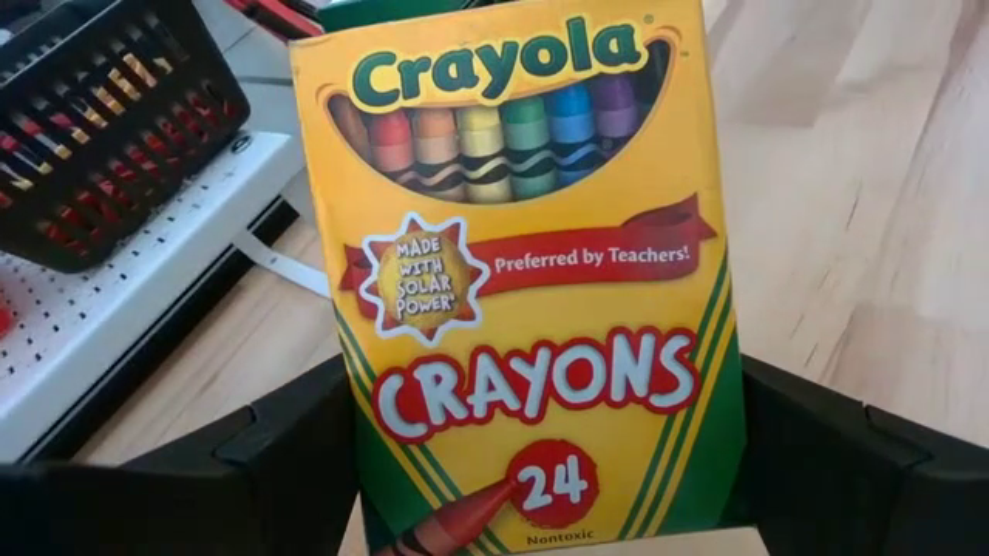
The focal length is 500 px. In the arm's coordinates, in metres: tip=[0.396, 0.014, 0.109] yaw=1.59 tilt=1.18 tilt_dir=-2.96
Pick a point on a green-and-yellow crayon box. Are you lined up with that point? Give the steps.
Green-and-yellow crayon box: at (510, 118)
Spot straight below the gripper: (544, 369)
Error right in the picture ≈ 0.011 m (as if seen from straight overhead; perspective puts the point's pixel left of the landing spot)
Error up in the picture ≈ 0.010 m
Picture right, in the arm's axes = (cos(yaw), sin(yaw)) = (cos(1.59), sin(1.59)) = (-0.019, 1.000)
Picture up, in the arm's axes = (-sin(yaw), cos(yaw)) = (-1.000, -0.019)
Move = error right × picture right + error up × picture up = 0.011 × (-0.019, 1.000) + 0.010 × (-1.000, -0.019) = (-0.010, 0.011) m
Goal = tip + move = (0.396, 0.014) + (-0.010, 0.011) = (0.386, 0.025) m
Length of the move = √((-0.010)² + 0.011²) = 0.015 m
Lined up (within 0.02 m)? 0.015 < 0.02, so yes
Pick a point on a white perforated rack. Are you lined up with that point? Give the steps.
White perforated rack: at (84, 314)
Spot straight below the gripper: (544, 369)
Error right in the picture ≈ -0.141 m
Error up in the picture ≈ 0.040 m
Picture right, in the arm's axes = (cos(yaw), sin(yaw)) = (cos(1.59), sin(1.59)) = (-0.019, 1.000)
Picture up, in the arm's axes = (-sin(yaw), cos(yaw)) = (-1.000, -0.019)
Move = error right × picture right + error up × picture up = -0.141 × (-0.019, 1.000) + 0.040 × (-1.000, -0.019) = (-0.037, -0.142) m
Goal = tip + move = (0.396, 0.014) + (-0.037, -0.142) = (0.359, -0.128) m
Length of the move = √((-0.037)² + (-0.142)²) = 0.147 m
Lined up (within 0.02 m)? 0.147 ≥ 0.02, so no
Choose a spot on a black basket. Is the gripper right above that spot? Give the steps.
Black basket: at (125, 108)
Spot straight below the gripper: (544, 369)
Error right in the picture ≈ -0.117 m
Error up in the picture ≈ 0.090 m
Picture right, in the arm's axes = (cos(yaw), sin(yaw)) = (cos(1.59), sin(1.59)) = (-0.019, 1.000)
Picture up, in the arm's axes = (-sin(yaw), cos(yaw)) = (-1.000, -0.019)
Move = error right × picture right + error up × picture up = -0.117 × (-0.019, 1.000) + 0.090 × (-1.000, -0.019) = (-0.088, -0.119) m
Goal = tip + move = (0.396, 0.014) + (-0.088, -0.119) = (0.308, -0.105) m
Length of the move = √((-0.088)² + (-0.119)²) = 0.148 m
Lined up (within 0.02 m)? 0.148 ≥ 0.02, so no
